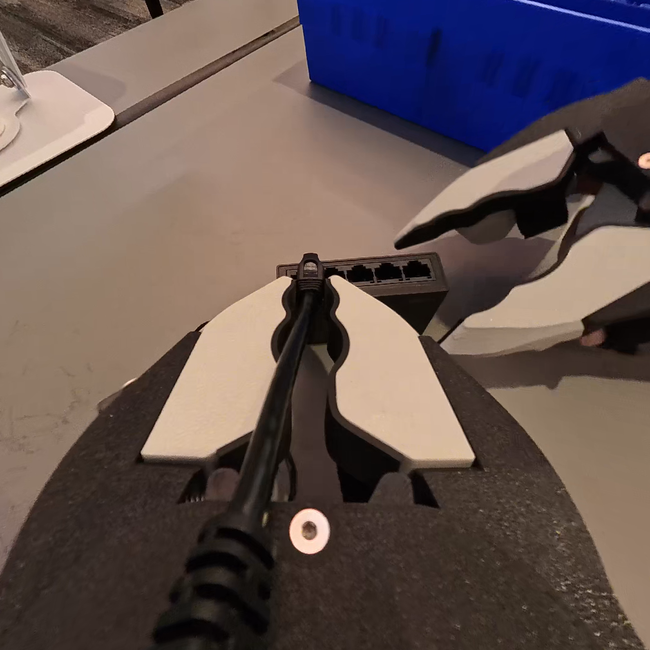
Q1. Quick one: depth of the point at (613, 325)?
A1. ~145 mm

Q2. Let me know the depth of the point at (508, 163).
A2. ~162 mm

Q3. Along the viewing direction, how far away is the point at (618, 247)?
A3. ~127 mm

Q4. What's the depth of the point at (335, 40) in this frame?
A4. ~276 mm

Q5. Between the point at (618, 247) and the point at (508, 163), how far is it?
A5. ~65 mm

